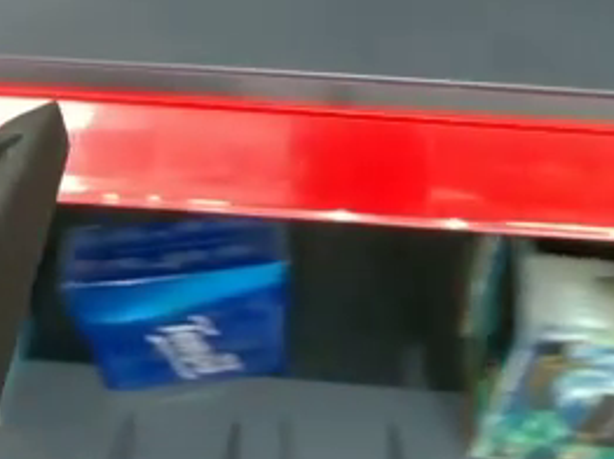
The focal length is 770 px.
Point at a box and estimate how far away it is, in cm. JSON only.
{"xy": [172, 284], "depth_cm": 49.4}
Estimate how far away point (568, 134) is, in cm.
24.1
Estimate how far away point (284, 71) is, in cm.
24.9
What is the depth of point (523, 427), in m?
0.514
